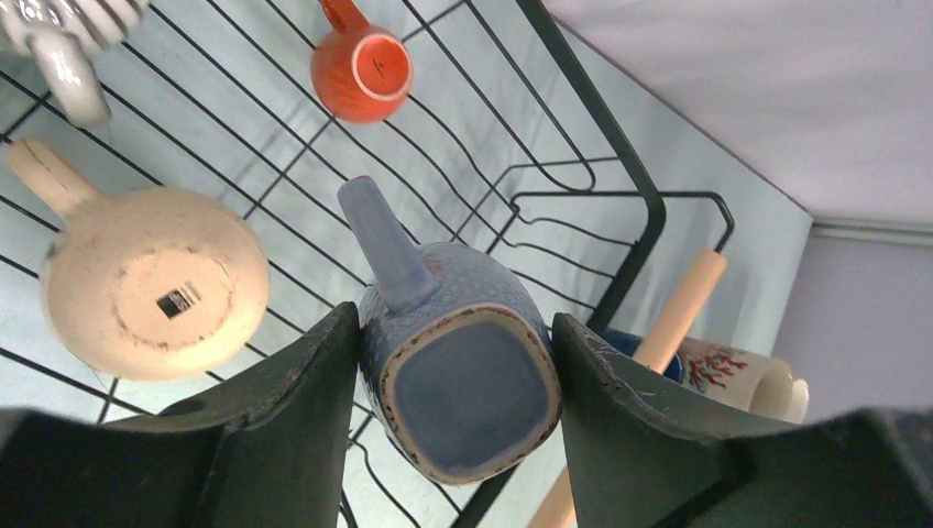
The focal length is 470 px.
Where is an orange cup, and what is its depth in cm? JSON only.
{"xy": [361, 72], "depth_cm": 28.0}
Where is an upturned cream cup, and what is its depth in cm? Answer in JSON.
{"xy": [154, 284], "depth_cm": 21.3}
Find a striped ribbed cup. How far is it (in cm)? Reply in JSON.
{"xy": [66, 28], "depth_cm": 20.1}
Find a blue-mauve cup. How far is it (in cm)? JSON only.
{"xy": [462, 369], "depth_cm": 11.2}
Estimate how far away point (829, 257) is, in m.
0.787
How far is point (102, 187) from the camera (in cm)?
28.6
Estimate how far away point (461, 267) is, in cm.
13.1
